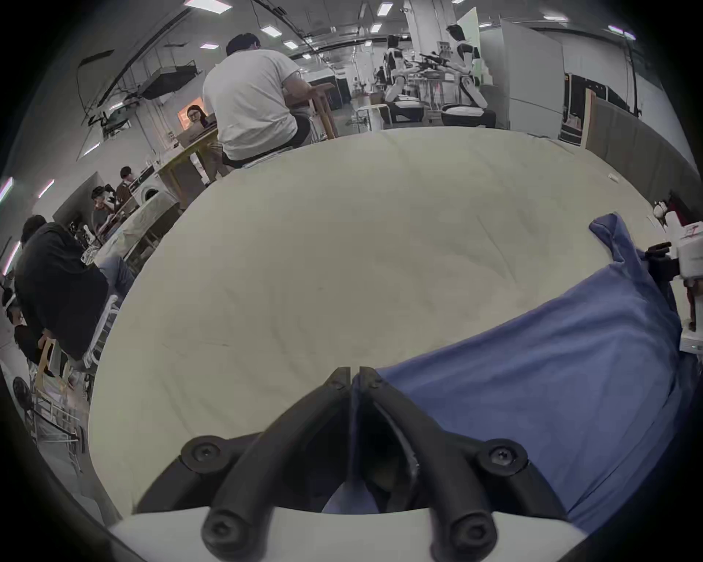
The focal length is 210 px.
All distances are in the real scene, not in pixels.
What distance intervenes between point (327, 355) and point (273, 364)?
0.190ft

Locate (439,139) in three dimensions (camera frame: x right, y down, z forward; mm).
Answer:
(268, -436, 507)

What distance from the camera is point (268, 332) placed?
0.704ft

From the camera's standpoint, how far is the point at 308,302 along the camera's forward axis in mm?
230

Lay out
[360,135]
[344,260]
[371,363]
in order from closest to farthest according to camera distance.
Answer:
[371,363] → [344,260] → [360,135]

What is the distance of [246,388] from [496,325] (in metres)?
0.254

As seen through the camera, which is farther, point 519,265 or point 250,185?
point 250,185

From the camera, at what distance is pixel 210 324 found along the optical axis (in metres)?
0.240

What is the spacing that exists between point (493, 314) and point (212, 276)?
0.402 metres

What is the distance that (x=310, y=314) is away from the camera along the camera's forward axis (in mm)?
219

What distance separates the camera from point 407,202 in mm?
313

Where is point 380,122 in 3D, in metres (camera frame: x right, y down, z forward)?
(0.465, -2.606, 2.753)

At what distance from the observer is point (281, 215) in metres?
0.374

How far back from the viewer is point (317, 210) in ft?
1.149

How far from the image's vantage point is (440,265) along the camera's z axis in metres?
0.222

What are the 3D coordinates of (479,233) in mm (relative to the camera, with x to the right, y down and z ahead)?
(169, -64, 239)

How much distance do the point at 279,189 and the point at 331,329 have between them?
412mm

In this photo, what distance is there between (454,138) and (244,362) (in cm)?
76.1

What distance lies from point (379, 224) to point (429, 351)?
0.189 m

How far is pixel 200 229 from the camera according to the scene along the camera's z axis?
463 millimetres

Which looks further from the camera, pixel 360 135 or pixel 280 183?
pixel 360 135

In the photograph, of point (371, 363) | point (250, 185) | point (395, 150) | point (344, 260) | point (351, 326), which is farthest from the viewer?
point (250, 185)

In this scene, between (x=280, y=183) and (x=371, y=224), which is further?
(x=280, y=183)
